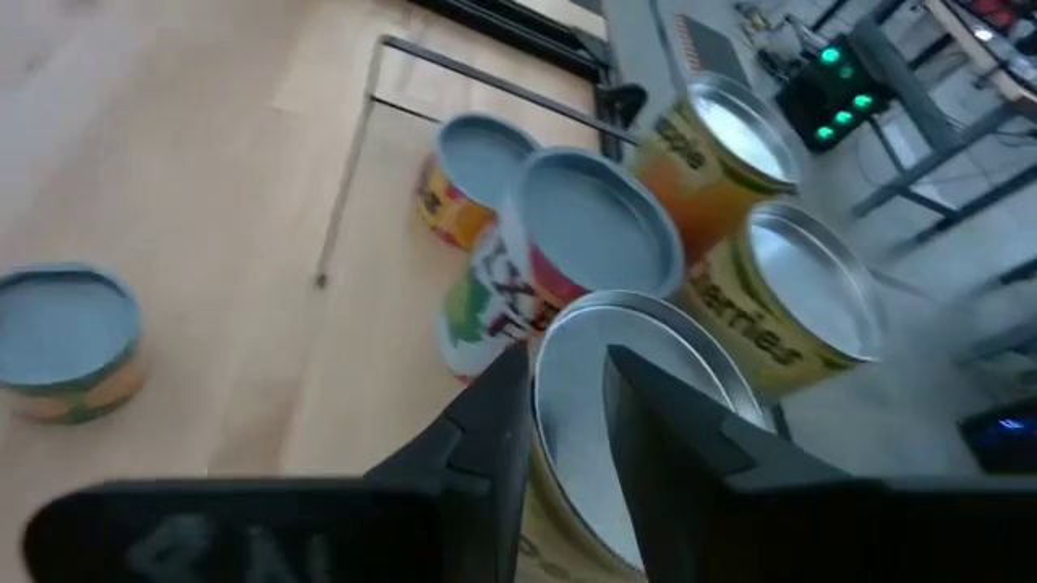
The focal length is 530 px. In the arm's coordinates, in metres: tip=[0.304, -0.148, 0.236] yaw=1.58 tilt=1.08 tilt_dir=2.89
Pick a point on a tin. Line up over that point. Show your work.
Tin: at (780, 293)
Going straight down, the gripper lands at: (341, 574)
Gap right in the image ≈ 0.088 m
Gap up in the image ≈ 0.054 m
Image right, in the arm's axes = (cos(yaw), sin(yaw)) = (cos(1.58), sin(1.58)) = (-0.009, 1.000)
Image up, in the arm's axes = (-sin(yaw), cos(yaw)) = (-1.000, -0.009)
Move = gap right × image right + gap up × image up = 0.088 × (-0.009, 1.000) + 0.054 × (-1.000, -0.009) = (-0.055, 0.088) m
New position = tip + move = (0.304, -0.148) + (-0.055, 0.088) = (0.249, -0.060) m
Distance to move = √((-0.055)² + 0.088²) = 0.104 m
Lined up already (within 0.02 m)? 0.104 ≥ 0.02, so no
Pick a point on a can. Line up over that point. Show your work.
Can: at (483, 148)
Going straight down, the gripper lands at: (341, 574)
Gap right in the image ≈ 0.001 m
Gap up in the image ≈ 0.160 m
Image right, in the arm's axes = (cos(yaw), sin(yaw)) = (cos(1.58), sin(1.58)) = (-0.009, 1.000)
Image up, in the arm's axes = (-sin(yaw), cos(yaw)) = (-1.000, -0.009)
Move = gap right × image right + gap up × image up = 0.001 × (-0.009, 1.000) + 0.160 × (-1.000, -0.009) = (-0.160, 0.000) m
New position = tip + move = (0.304, -0.148) + (-0.160, 0.000) = (0.144, -0.148) m
Distance to move = √((-0.160)² + 0.000²) = 0.160 m
Lined up already (within 0.02 m)? 0.160 ≥ 0.02, so no
